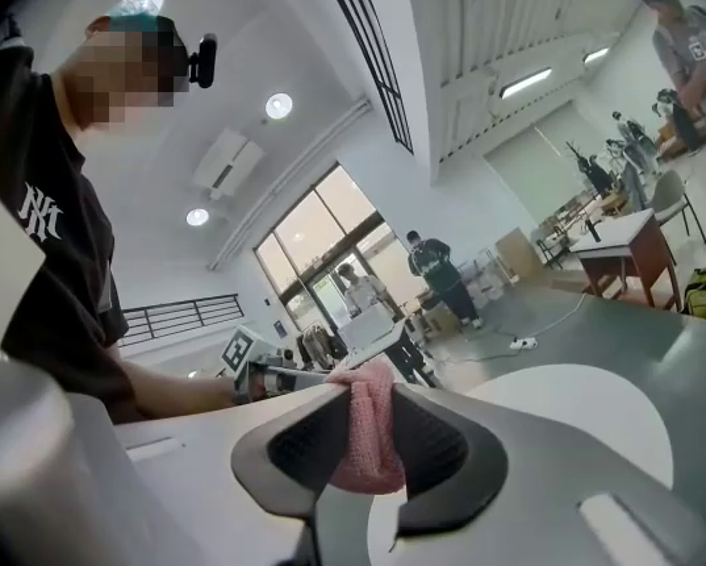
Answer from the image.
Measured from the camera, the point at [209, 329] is 415.7 centimetres away.
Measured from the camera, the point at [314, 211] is 513.0 centimetres away.
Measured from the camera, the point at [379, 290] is 250.6 centimetres away.
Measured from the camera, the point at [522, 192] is 303.1 centimetres away.
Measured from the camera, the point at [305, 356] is 444.7 centimetres away.
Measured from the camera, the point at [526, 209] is 303.1 centimetres away.
